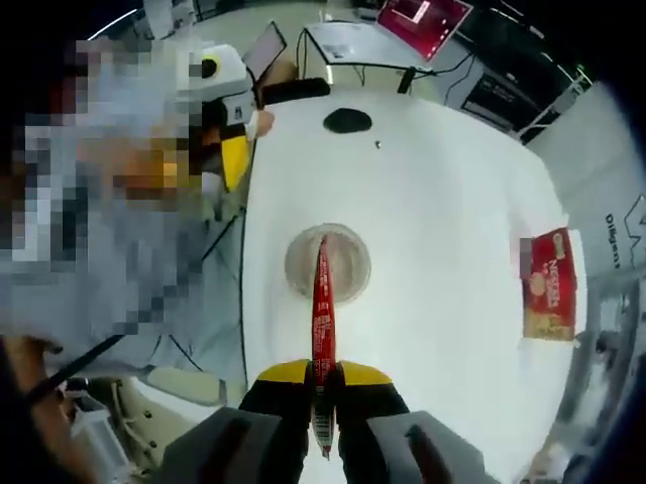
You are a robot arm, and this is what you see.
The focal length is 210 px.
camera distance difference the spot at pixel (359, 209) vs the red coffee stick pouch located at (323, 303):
228 millimeters
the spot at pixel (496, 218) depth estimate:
382 millimeters
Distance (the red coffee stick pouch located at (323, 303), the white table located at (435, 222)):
331 millimeters
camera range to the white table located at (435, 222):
361 millimeters
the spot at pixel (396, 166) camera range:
377 millimeters
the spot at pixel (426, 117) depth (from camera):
423 millimeters
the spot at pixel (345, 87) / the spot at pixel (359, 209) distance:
374 millimeters
